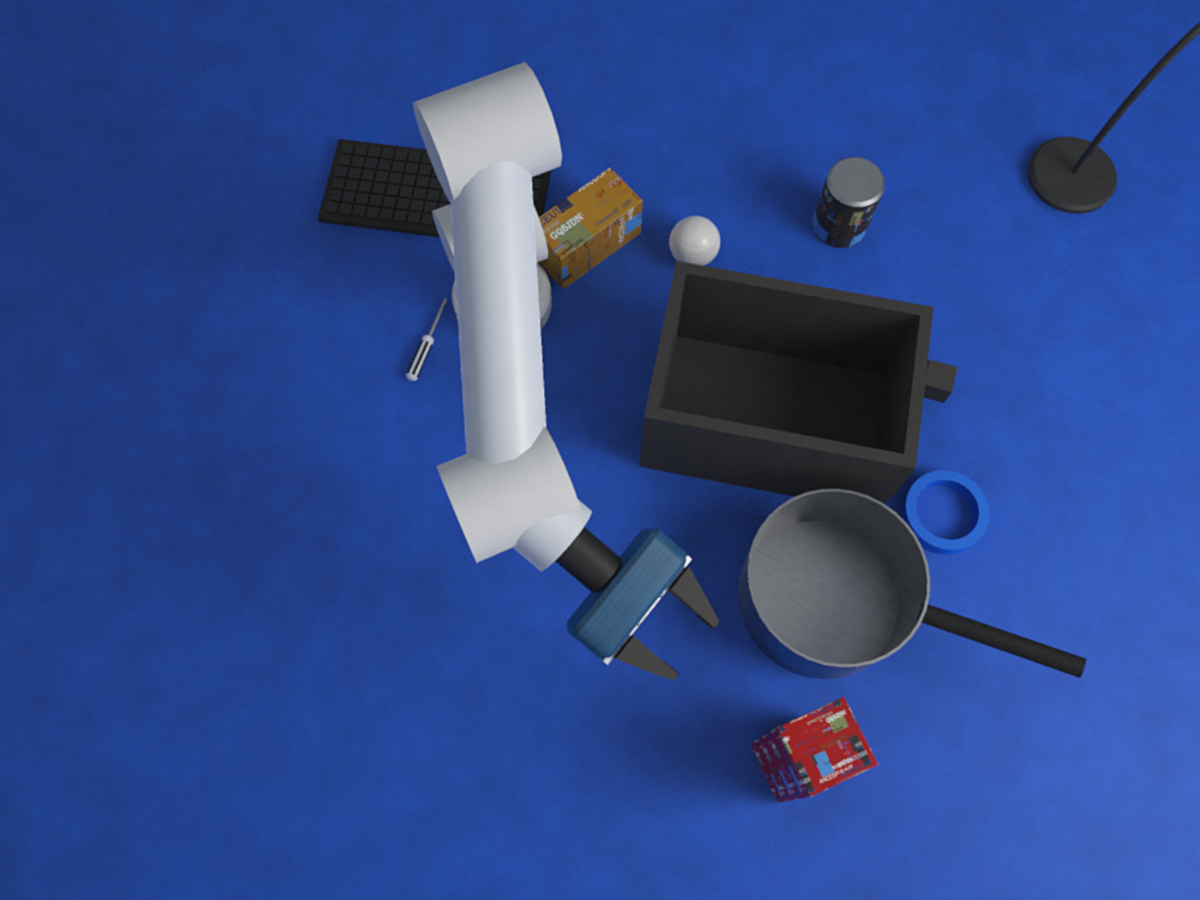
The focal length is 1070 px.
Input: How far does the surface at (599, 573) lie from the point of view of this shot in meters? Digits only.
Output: 0.99
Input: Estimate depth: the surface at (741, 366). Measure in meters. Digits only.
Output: 1.38
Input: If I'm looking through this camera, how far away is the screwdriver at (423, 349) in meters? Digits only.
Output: 1.38
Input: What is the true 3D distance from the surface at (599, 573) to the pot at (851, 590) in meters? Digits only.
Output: 0.42
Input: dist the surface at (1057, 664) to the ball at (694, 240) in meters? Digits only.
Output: 0.66
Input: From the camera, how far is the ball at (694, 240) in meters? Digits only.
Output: 1.38
